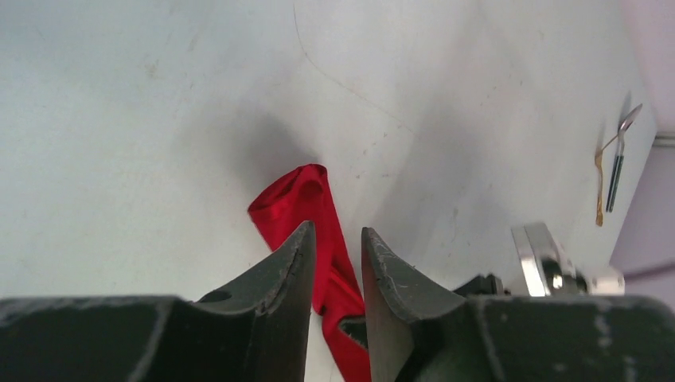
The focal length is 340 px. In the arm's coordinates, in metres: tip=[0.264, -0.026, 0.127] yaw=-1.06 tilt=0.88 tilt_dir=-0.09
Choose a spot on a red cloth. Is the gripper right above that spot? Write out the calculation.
Red cloth: at (294, 202)
Spot straight below the gripper: (242, 191)
Error right in the image ~ 0.026 m
Error up in the image ~ -0.005 m
Image right, in the arm's axes = (cos(yaw), sin(yaw)) = (cos(-1.06), sin(-1.06)) = (0.489, -0.872)
Image up, in the arm's axes = (-sin(yaw), cos(yaw)) = (0.872, 0.489)
Move = error right * image right + error up * image up = 0.026 * (0.489, -0.872) + (-0.005) * (0.872, 0.489) = (0.008, -0.025) m
Goal = tip + move = (0.264, -0.026) + (0.008, -0.025) = (0.272, -0.051) m
Length of the move = sqrt(0.008**2 + (-0.025)**2) = 0.026 m
Lined up (within 0.02 m)? 0.026 >= 0.02, so no
